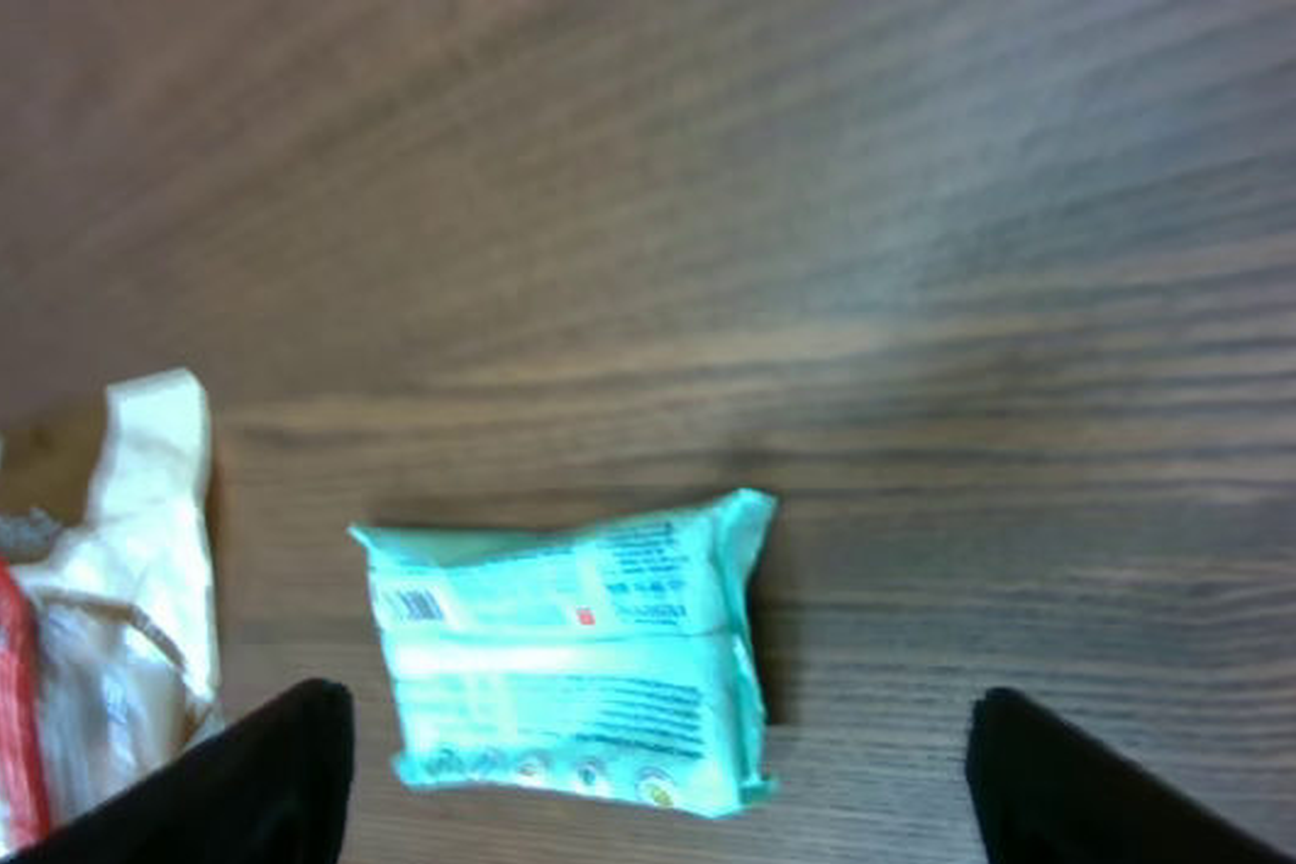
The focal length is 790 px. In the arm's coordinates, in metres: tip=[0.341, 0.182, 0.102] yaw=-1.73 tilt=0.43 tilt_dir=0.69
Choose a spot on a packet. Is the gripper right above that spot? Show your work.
Packet: at (562, 635)
Spot straight below the gripper: (813, 512)
Error right in the picture: about -0.060 m
Error up in the picture: about -0.032 m
Picture right, in the arm's axes = (cos(yaw), sin(yaw)) = (cos(-1.73), sin(-1.73)) = (-0.159, -0.987)
Picture up, in the arm's axes = (-sin(yaw), cos(yaw)) = (0.987, -0.159)
Move = error right * picture right + error up * picture up = -0.060 * (-0.159, -0.987) + (-0.032) * (0.987, -0.159) = (-0.022, 0.064) m
Target = tip + move = (0.341, 0.182) + (-0.022, 0.064) = (0.319, 0.246) m
Distance to move = sqrt((-0.022)^2 + 0.064^2) = 0.068 m
Lined up (within 0.02 m)? 0.068 >= 0.02, so no
